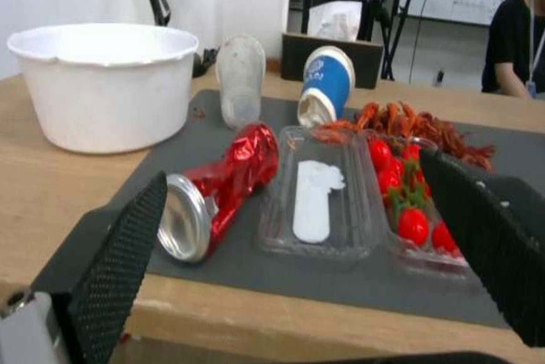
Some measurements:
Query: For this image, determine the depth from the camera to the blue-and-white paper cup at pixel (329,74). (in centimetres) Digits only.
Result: 48.3
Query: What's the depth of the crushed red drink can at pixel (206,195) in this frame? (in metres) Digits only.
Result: 0.251
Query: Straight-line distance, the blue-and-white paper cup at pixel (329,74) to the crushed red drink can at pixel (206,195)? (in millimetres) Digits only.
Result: 299
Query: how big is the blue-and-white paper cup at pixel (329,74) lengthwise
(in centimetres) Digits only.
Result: 12.5
